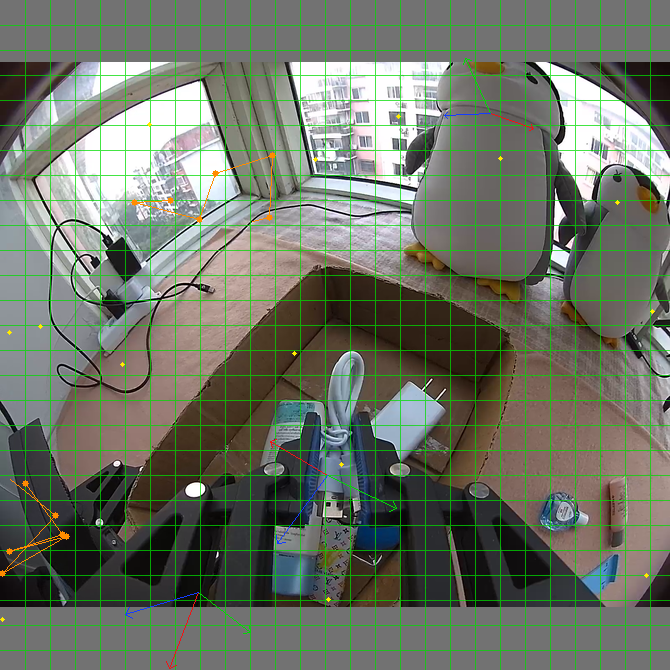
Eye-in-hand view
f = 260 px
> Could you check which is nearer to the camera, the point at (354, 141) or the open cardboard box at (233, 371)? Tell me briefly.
The open cardboard box at (233, 371).
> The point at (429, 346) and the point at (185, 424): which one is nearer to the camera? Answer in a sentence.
The point at (185, 424) sits closer.
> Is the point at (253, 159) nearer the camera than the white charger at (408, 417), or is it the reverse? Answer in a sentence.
The nearer one is the white charger at (408, 417).
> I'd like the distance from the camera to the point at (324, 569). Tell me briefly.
12.0 cm or so.
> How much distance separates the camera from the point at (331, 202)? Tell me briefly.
Estimated at 41.4 cm.
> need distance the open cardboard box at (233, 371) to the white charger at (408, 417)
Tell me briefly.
About 12.5 cm.
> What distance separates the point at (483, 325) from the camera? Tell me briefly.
15.3 cm or so.
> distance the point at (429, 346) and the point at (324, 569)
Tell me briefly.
approx 18.1 cm
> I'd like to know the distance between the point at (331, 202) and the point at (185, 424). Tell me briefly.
About 42.7 cm.
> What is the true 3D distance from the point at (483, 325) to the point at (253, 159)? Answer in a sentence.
My estimate is 51.3 cm.
